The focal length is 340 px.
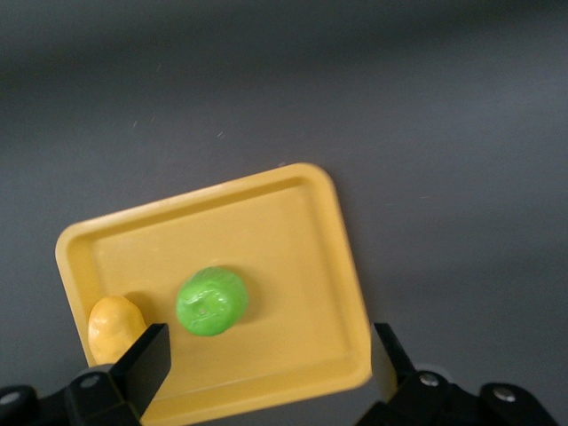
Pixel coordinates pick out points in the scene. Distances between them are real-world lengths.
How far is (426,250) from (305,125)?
7.96 inches

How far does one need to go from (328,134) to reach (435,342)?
275 mm

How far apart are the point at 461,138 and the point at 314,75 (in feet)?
0.598

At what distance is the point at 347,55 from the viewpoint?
391mm

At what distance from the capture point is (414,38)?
38.7cm

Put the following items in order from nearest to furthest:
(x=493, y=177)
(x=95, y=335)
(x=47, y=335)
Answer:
(x=95, y=335) → (x=493, y=177) → (x=47, y=335)

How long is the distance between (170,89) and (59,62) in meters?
0.141

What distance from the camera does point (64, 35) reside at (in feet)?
1.329

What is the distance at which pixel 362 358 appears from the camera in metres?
0.392

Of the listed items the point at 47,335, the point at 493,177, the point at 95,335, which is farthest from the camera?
the point at 47,335

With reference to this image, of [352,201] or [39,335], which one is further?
[39,335]

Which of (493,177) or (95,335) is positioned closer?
(95,335)

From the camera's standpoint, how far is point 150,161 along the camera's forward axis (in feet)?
1.342

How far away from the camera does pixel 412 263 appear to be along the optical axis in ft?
1.314

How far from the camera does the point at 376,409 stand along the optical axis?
0.281 feet

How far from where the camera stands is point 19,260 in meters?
0.424

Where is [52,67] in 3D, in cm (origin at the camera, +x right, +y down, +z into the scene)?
(-28.0, -17.6, 40.8)

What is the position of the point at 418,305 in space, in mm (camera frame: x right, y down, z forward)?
(156, 108, 403)

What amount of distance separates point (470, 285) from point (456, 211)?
88 millimetres

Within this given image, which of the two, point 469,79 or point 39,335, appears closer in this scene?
point 469,79

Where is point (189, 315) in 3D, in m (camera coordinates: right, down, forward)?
(-0.099, 0.104, 0.352)

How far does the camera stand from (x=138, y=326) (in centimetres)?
39.0

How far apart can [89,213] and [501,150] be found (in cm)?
49.3
